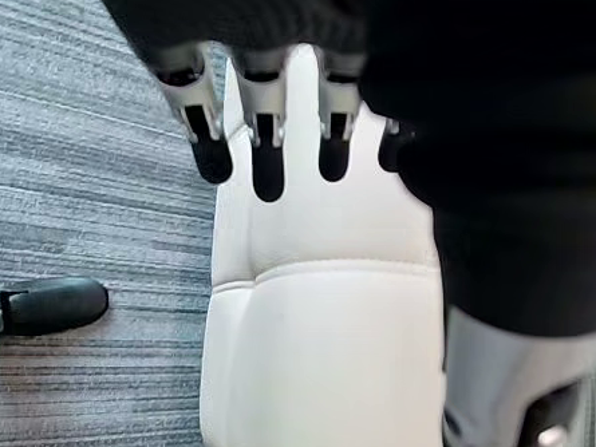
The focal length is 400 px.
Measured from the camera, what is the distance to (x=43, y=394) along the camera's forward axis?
512mm

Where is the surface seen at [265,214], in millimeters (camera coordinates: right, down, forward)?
(-31, -8, 394)

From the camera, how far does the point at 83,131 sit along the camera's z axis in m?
0.607

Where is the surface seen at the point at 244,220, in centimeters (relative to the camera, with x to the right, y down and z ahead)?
(-6.3, -0.3, 47.9)

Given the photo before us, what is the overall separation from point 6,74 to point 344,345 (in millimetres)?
600

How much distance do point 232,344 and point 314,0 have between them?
1.424ft

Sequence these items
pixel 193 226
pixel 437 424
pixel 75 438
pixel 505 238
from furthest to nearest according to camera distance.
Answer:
pixel 193 226 → pixel 75 438 → pixel 437 424 → pixel 505 238

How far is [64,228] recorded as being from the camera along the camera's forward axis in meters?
0.570

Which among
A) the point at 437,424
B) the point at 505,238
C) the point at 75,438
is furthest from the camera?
the point at 75,438

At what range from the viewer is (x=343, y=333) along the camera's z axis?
11.08 inches

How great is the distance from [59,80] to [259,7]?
2.148 feet

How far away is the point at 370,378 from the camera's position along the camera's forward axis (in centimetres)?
26.7

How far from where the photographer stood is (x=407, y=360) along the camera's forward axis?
268 mm

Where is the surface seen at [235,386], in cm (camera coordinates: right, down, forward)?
(-6.4, 16.6, 40.1)

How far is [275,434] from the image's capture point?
0.989ft

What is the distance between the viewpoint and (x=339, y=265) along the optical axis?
0.978 ft

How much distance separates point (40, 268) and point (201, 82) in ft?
1.745

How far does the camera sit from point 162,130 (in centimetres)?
65.6

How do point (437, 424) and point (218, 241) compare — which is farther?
point (218, 241)

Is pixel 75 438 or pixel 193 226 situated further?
pixel 193 226

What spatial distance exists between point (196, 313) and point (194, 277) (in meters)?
0.056

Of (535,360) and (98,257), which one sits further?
(98,257)

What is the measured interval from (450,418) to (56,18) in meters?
0.750
